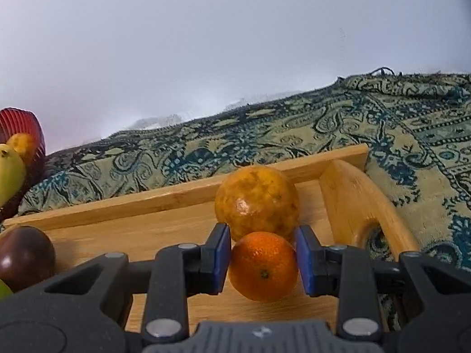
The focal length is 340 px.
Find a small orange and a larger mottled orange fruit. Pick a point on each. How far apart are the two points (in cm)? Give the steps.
Small orange: at (263, 266), depth ≈ 13.6 cm
Larger mottled orange fruit: at (256, 199), depth ≈ 19.2 cm
Difference in the image plane ≈ 2.1 cm
Depth difference = 19.2 - 13.6 = 5.6 cm
Distance = sqrt(difference in the image plane^2 + depth difference^2) = sqrt(2.1^2 + 5.6^2) = 6.0 cm
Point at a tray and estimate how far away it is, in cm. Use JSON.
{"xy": [341, 203], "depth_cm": 21.3}
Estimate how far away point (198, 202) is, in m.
0.266
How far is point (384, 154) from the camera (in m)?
0.283
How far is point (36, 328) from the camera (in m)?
0.048
